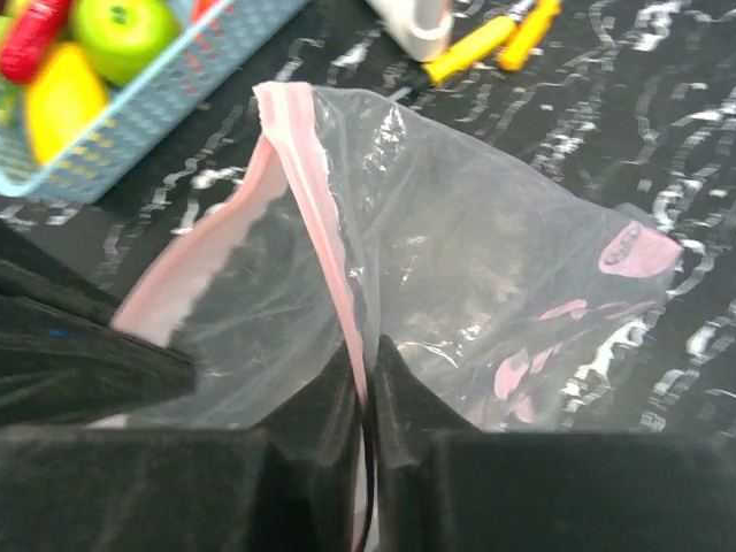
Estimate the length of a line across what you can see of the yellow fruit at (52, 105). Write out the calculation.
True span ≈ 6.9 cm
Opposite edges: (27, 131), (90, 68)
Span in the image = √((90 - 27)² + (131 - 68)²) = 89 px
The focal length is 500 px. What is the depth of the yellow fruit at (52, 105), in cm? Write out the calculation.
Distance from the camera = focal length · true span / span in the image = 500 · 6.9 / 89 = 38.8 cm
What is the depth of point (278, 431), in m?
0.078
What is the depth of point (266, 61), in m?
0.426
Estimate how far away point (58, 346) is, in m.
0.120
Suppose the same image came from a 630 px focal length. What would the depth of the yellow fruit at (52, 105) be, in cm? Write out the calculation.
Distance from the camera = focal length · true span / span in the image = 630 · 6.9 / 89 = 48.8 cm
